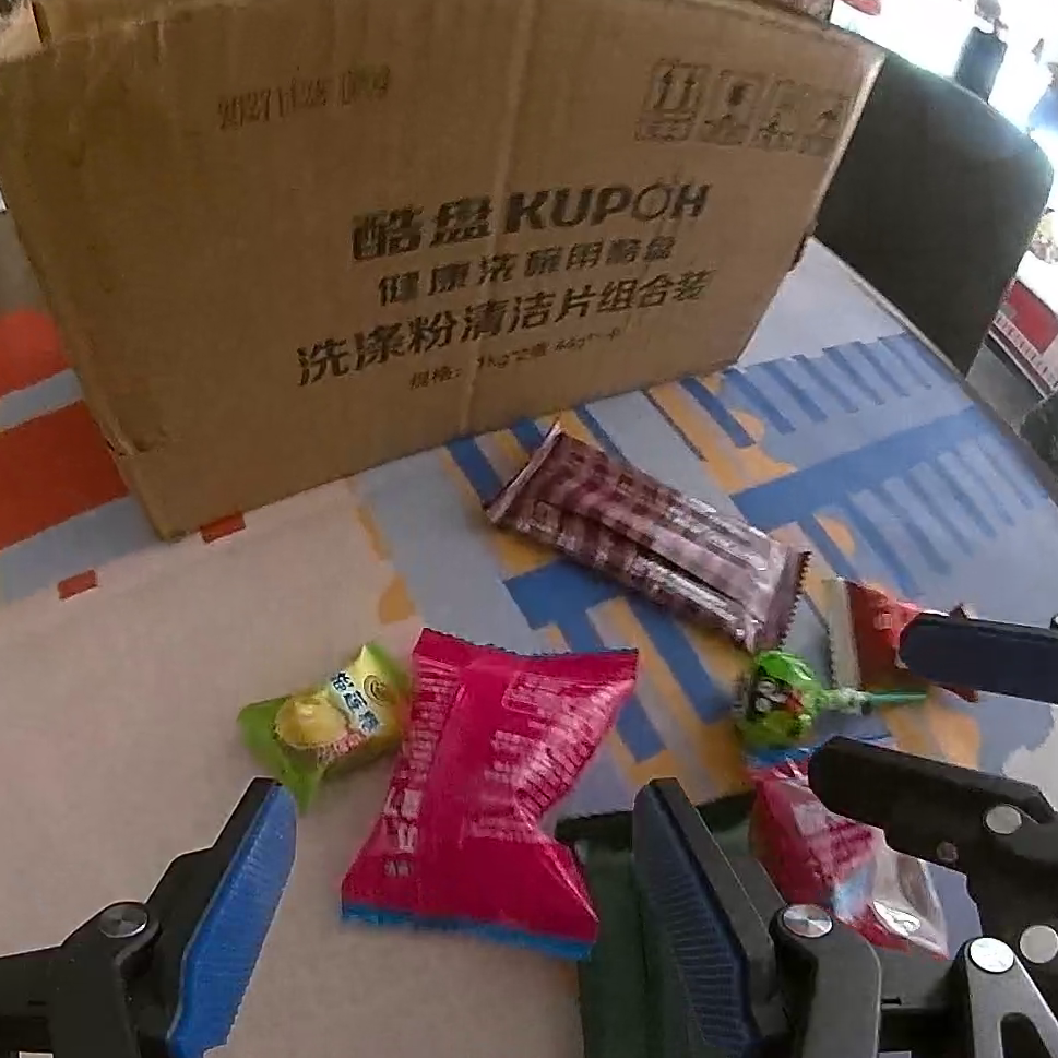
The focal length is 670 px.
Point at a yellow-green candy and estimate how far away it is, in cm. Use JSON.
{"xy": [331, 718], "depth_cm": 15.3}
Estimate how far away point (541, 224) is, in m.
0.145
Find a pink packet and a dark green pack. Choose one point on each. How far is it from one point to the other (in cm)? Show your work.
Pink packet: at (495, 784), depth ≈ 13.5 cm
Dark green pack: at (637, 1024), depth ≈ 12.8 cm
Offset in the image plane ≈ 6.6 cm
Depth offset = 13.5 − 12.8 = 0.7 cm
Straight-line distance = √(offset in the image plane² + depth offset²) = √(6.6² + 0.7²) = 6.6 cm
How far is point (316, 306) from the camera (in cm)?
14.1
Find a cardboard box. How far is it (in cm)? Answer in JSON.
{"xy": [429, 238], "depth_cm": 13.6}
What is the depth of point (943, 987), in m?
0.059
